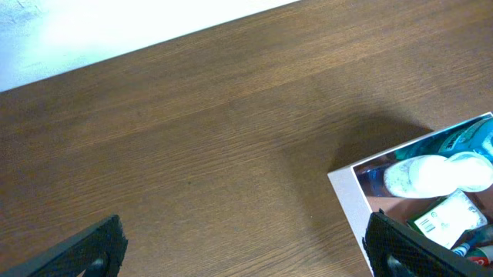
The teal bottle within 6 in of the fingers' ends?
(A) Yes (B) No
B

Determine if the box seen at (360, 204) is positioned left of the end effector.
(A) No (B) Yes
A

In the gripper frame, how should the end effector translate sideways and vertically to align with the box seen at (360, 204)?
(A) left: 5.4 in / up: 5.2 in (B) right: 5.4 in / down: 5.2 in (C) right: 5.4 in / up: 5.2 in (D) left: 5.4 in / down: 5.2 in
B

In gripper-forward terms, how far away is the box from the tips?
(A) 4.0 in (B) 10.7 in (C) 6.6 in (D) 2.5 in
C

